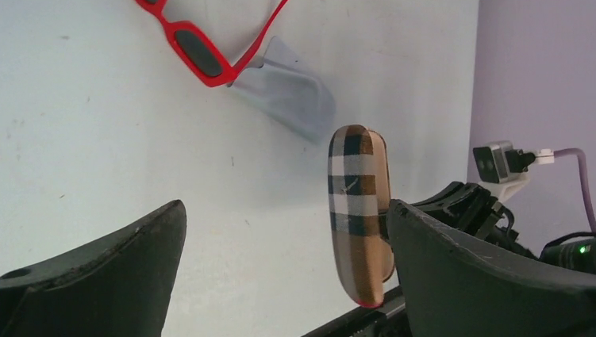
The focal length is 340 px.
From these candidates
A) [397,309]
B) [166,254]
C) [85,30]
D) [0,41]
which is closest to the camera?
[166,254]

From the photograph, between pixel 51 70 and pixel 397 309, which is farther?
pixel 397 309

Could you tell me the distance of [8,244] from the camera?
0.764 feet

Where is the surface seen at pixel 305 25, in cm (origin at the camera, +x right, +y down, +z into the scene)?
(0.9, -17.1, 40.7)

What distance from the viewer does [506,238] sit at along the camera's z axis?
1.109 feet

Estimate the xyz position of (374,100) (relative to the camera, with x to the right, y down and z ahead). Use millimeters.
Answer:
(116, -103, 518)

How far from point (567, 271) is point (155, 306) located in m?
0.116

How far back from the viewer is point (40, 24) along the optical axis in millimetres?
233

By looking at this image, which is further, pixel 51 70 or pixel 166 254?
pixel 51 70

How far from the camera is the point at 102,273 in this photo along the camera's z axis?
0.081 m

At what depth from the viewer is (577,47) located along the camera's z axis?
2.214ft

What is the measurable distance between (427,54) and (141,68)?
0.506m

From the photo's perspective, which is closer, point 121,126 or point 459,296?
point 459,296

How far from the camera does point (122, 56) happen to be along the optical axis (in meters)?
0.272

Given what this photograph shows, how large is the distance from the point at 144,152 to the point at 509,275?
0.935 ft

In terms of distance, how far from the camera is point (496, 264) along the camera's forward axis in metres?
0.079

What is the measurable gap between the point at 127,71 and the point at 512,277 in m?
0.295

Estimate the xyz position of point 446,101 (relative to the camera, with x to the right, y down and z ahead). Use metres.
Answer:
(0.295, -0.135, 0.684)

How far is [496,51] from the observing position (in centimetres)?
77.6

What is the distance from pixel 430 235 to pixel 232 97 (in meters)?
0.281

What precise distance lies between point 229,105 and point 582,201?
28.86 inches

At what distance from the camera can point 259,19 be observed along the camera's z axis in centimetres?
36.0

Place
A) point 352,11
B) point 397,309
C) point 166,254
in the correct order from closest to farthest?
point 166,254 < point 352,11 < point 397,309
